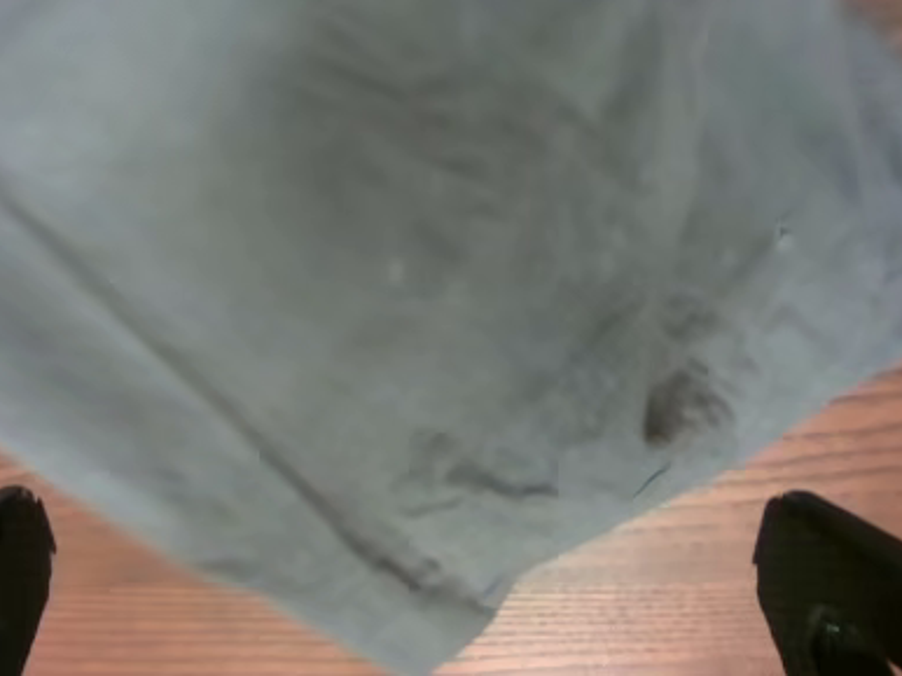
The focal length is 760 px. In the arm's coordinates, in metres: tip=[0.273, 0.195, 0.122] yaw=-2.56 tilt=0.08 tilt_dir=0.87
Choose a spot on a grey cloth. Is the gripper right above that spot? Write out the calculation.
Grey cloth: at (365, 174)
Spot straight below the gripper: (440, 177)
Offset right in the image ≈ -0.021 m
Offset up in the image ≈ 0.001 m
Image right, in the arm's axes = (cos(yaw), sin(yaw)) = (cos(-2.56), sin(-2.56)) = (-0.836, -0.549)
Image up, in the arm's axes = (-sin(yaw), cos(yaw)) = (0.549, -0.836)
Move = offset right × image right + offset up × image up = -0.021 × (-0.836, -0.549) + 0.001 × (0.549, -0.836) = (0.018, 0.011) m
Target = tip + move = (0.273, 0.195) + (0.018, 0.011) = (0.291, 0.206) m
Distance to move = √(0.018² + 0.011²) = 0.021 m
Lined up (within 0.02 m)? 0.021 ≥ 0.02, so no
